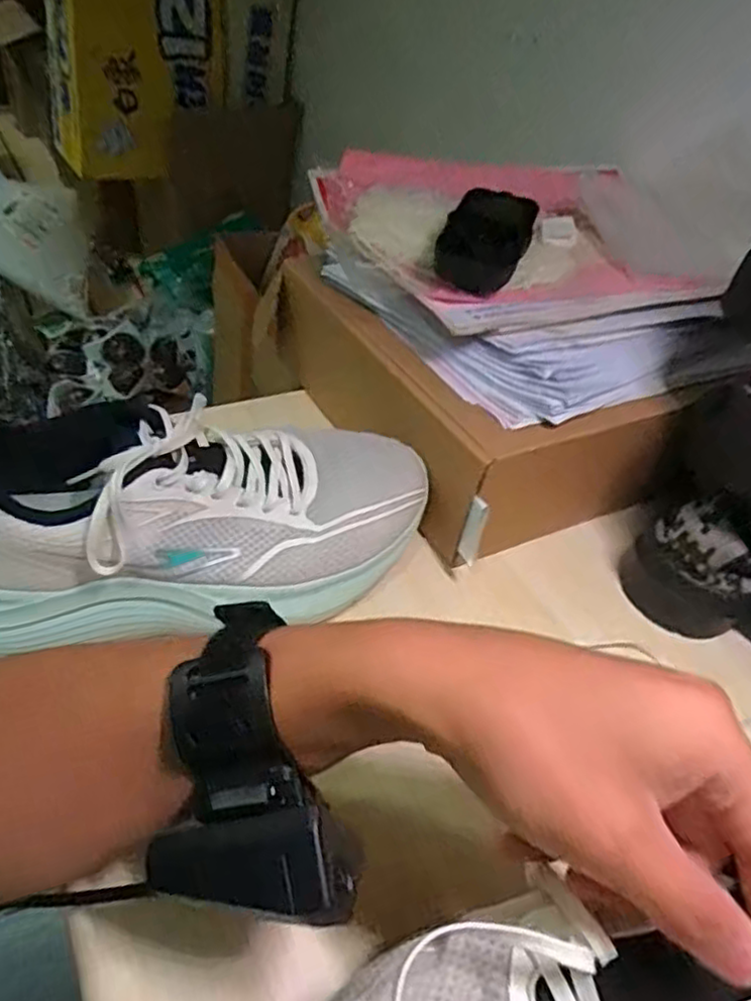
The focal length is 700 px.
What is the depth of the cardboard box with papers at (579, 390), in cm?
51.1
